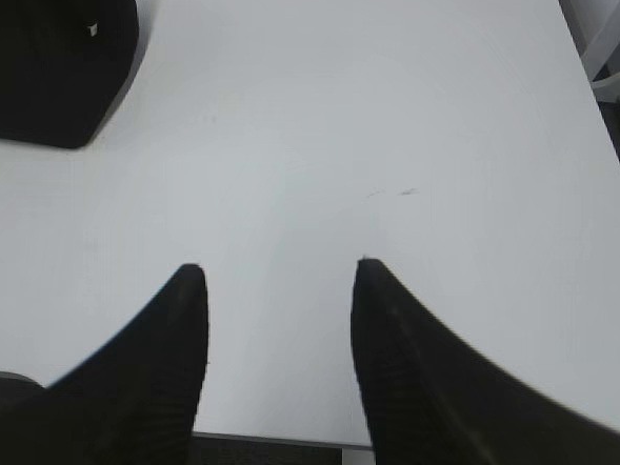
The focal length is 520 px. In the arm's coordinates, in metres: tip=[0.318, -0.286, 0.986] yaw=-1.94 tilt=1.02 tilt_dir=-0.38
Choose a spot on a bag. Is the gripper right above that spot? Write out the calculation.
Bag: at (37, 48)
Where the gripper would land: (270, 444)
Offset right in the image ≈ -0.149 m
Offset up in the image ≈ 0.215 m
Image right, in the arm's axes = (cos(yaw), sin(yaw)) = (cos(-1.94), sin(-1.94)) = (-0.361, -0.933)
Image up, in the arm's axes = (-sin(yaw), cos(yaw)) = (0.933, -0.361)
Move = offset right × image right + offset up × image up = -0.149 × (-0.361, -0.933) + 0.215 × (0.933, -0.361) = (0.254, 0.061) m
Goal = tip + move = (0.318, -0.286) + (0.254, 0.061) = (0.572, -0.225) m
Distance to move = √(0.254² + 0.061²) = 0.261 m
Lined up (within 0.02 m)? 0.261 ≥ 0.02, so no
